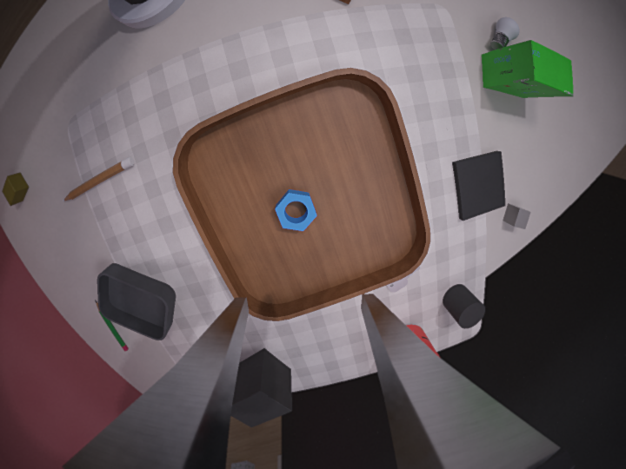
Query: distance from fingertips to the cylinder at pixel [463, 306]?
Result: ~23.7 centimeters
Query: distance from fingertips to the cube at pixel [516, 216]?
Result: ~28.0 centimeters
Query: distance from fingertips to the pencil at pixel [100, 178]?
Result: ~25.5 centimeters
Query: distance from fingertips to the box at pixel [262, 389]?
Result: ~19.9 centimeters
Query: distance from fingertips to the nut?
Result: ~14.1 centimeters
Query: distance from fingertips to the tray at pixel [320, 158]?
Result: ~16.0 centimeters
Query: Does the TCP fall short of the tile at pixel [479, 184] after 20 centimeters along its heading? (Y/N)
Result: N
